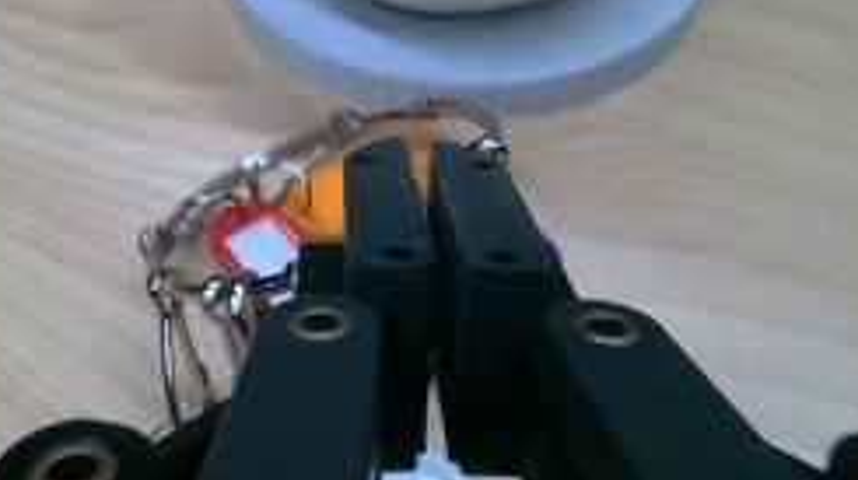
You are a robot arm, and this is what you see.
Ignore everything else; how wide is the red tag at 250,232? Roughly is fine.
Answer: ~2 cm
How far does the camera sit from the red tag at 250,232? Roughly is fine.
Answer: ~20 cm
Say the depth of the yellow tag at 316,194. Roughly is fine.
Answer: ~21 cm
